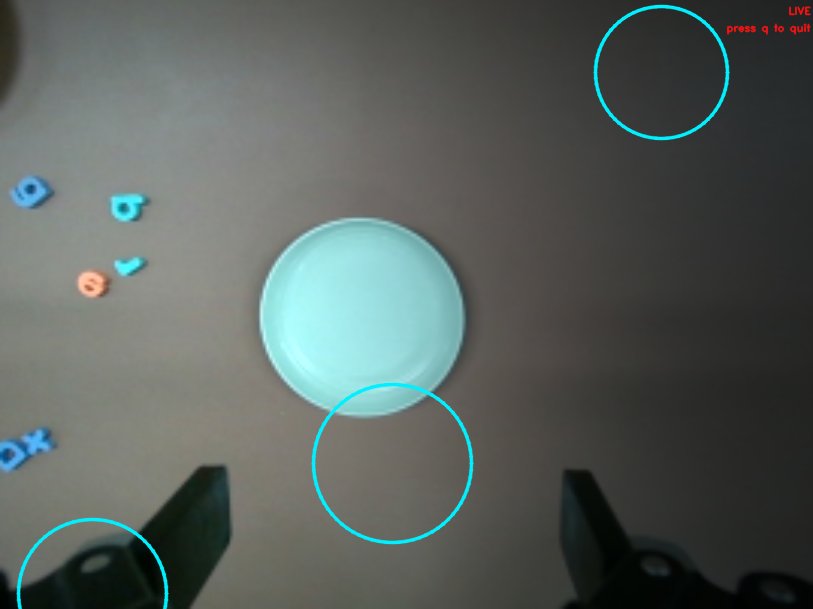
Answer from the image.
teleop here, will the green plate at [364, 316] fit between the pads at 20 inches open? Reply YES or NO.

YES

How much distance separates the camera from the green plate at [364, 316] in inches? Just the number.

22.5

